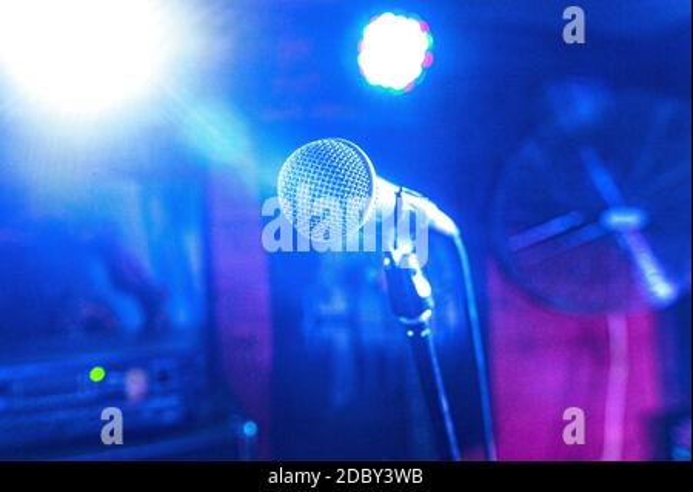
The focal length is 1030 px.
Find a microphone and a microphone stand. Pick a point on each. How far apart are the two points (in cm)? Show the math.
Microphone: pixel (382, 201), depth ≈ 53.0 cm
Microphone stand: pixel (419, 316), depth ≈ 54.8 cm
Difference in the image plane ≈ 6.4 cm
Depth difference = 54.8 − 53.0 = 1.8 cm
Distance = √(difference in the image plane² + depth difference²) = √(6.4² + 1.8²) = 6.6 cm
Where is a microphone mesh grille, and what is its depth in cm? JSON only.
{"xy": [327, 188], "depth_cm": 51.5}
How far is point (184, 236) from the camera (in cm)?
65.7
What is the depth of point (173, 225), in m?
0.65
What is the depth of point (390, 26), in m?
0.61
